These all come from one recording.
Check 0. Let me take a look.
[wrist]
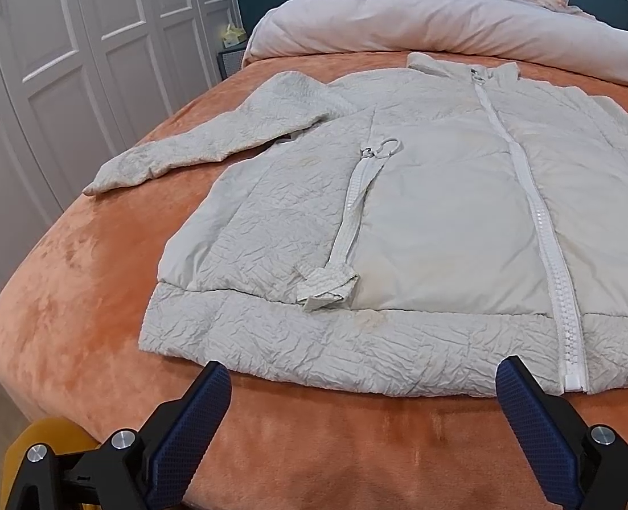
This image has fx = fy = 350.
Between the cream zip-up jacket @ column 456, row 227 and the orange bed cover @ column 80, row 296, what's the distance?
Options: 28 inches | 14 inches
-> 14 inches
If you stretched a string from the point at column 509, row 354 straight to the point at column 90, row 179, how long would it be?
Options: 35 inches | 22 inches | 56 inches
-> 56 inches
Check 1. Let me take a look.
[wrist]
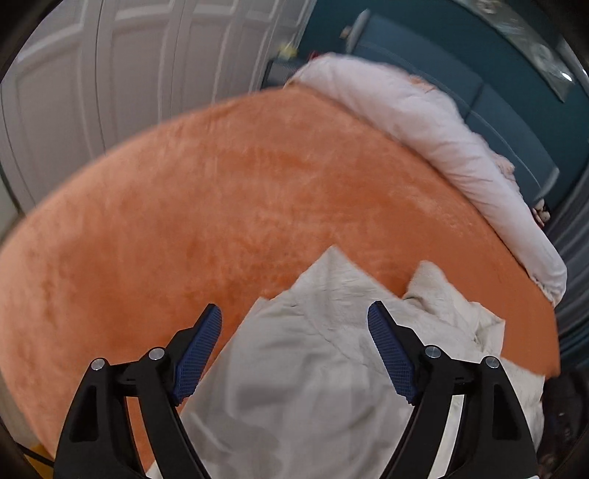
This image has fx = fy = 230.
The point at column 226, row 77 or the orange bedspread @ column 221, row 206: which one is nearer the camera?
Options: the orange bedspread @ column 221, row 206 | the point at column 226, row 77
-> the orange bedspread @ column 221, row 206
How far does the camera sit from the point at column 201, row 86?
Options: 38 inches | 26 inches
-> 38 inches
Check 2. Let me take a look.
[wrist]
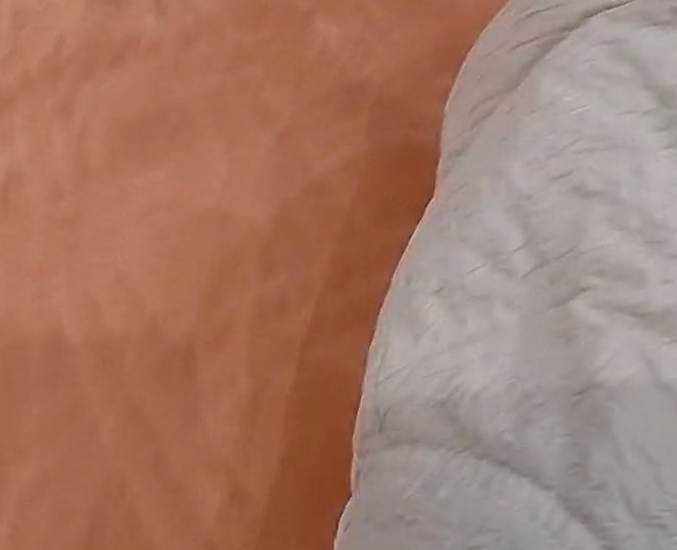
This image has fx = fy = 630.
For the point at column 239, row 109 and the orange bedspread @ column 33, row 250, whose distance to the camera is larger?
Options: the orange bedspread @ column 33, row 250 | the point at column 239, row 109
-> the point at column 239, row 109
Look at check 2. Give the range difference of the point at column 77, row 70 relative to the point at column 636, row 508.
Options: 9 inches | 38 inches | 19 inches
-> 9 inches
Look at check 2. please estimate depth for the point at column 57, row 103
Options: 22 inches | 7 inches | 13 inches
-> 13 inches
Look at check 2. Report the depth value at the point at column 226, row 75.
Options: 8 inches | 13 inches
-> 13 inches
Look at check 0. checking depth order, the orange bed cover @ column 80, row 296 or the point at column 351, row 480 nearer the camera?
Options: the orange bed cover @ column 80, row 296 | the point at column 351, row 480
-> the point at column 351, row 480
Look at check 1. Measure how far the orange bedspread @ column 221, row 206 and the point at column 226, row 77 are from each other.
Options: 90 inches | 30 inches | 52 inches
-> 52 inches
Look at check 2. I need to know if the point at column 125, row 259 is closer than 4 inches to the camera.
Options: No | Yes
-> No
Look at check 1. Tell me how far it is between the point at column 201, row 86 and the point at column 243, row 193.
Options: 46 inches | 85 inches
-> 46 inches
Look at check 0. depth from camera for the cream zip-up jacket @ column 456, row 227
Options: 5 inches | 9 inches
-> 9 inches
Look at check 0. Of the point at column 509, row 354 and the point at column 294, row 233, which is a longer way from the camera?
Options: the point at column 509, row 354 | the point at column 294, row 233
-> the point at column 294, row 233
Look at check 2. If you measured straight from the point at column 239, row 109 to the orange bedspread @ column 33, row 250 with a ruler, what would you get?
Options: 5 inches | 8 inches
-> 5 inches
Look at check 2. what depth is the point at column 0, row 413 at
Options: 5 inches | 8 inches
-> 8 inches
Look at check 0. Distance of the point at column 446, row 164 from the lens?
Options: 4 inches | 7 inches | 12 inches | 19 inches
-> 12 inches
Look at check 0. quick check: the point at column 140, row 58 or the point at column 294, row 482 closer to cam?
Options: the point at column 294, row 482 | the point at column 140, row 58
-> the point at column 294, row 482
